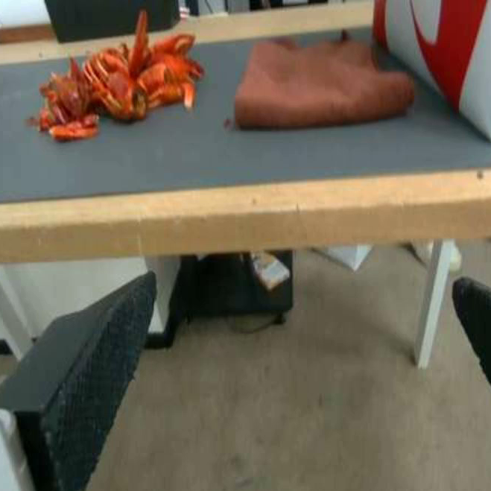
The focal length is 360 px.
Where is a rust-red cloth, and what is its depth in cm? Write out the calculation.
Pixel: (329, 83)
Edge pixels: (240, 83), (413, 83)
Apparent size = 413 - 240 = 173 px
Physical size ≈ 14.8 cm
Depth = focal length × physical size / apparent size = 360 × 14.8 / 173 = 30.8 cm
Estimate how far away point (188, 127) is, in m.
0.331
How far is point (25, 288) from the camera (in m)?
1.221
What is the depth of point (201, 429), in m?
1.062
